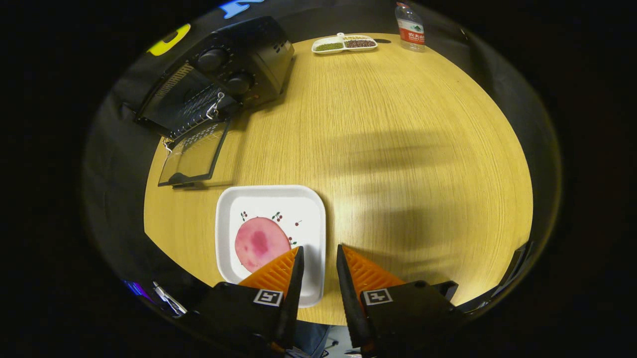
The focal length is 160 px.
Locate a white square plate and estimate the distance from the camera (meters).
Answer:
(271,199), 0.186 meters

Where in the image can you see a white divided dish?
(344, 44)

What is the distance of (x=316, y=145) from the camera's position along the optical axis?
0.18 meters

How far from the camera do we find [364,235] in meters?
0.15

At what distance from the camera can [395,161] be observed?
154 mm

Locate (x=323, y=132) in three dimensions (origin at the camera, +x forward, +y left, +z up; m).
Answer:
(0.186, -0.001, 0.073)

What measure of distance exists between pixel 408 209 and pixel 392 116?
12.2 cm

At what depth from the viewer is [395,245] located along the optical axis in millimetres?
141

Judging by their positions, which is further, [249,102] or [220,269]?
[249,102]

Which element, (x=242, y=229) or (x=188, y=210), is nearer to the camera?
(x=242, y=229)

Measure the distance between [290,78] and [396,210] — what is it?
29.5 centimetres

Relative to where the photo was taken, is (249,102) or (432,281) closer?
(432,281)

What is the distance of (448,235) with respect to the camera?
0.406ft

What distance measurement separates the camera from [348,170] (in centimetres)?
16.8

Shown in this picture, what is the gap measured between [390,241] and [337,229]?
0.184 feet

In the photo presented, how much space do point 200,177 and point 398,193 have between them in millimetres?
240

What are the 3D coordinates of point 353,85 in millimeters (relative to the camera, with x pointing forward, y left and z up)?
(190, -44, 166)

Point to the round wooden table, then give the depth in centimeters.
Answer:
[398, 149], 15.5 centimeters

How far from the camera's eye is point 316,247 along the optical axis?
0.523 ft

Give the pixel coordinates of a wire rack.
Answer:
(196, 112)

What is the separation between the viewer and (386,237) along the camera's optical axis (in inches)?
5.72

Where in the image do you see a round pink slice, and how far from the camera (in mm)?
(260, 242), 173 mm

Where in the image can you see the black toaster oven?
(239, 64)
